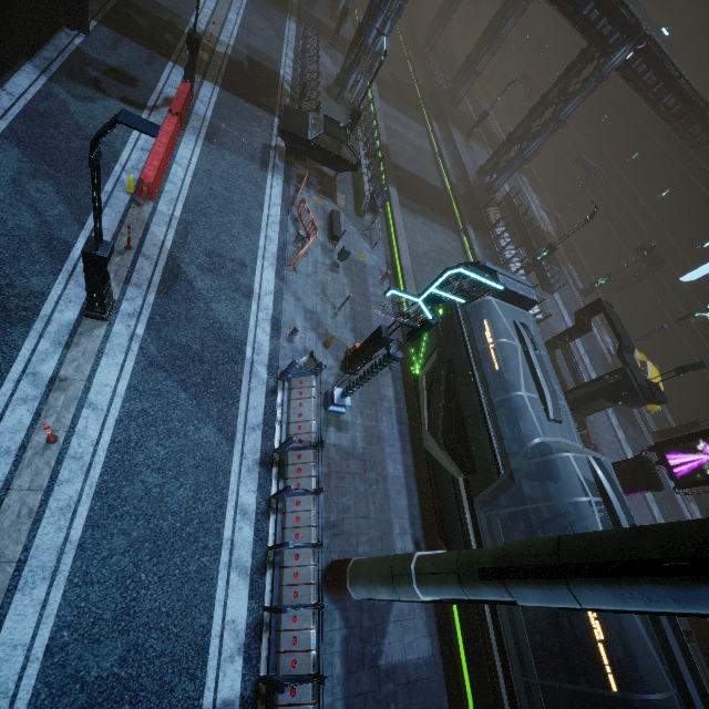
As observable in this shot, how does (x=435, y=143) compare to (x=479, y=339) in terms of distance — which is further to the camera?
(x=435, y=143)

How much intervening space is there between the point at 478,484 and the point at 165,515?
313 inches

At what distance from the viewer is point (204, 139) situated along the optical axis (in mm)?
15008

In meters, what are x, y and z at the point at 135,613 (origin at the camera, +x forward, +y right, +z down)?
(7.03, -4.34, 5.13)

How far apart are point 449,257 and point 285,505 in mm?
19050

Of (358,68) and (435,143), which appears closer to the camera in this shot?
(358,68)

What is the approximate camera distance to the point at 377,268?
16.7m

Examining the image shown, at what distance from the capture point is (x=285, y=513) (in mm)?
9039

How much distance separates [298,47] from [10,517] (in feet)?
100

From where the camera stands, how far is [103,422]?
27.2 feet

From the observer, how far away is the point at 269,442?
10.1m

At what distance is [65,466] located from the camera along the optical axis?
761 cm

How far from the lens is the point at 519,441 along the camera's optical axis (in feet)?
37.0

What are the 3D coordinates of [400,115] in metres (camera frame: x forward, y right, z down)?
(31.41, 4.07, -21.15)

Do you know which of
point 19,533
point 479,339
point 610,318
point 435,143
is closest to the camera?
point 19,533

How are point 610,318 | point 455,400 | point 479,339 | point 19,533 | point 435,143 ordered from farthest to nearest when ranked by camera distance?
point 435,143, point 610,318, point 479,339, point 455,400, point 19,533

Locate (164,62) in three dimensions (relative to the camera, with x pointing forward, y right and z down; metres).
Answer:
(16.20, -8.68, -13.34)

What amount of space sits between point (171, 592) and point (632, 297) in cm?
3695

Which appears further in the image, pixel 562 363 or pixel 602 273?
pixel 602 273

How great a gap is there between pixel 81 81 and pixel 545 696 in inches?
955

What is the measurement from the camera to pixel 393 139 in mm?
28094

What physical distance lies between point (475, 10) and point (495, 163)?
53.2 m

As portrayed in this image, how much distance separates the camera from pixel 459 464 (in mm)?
10781
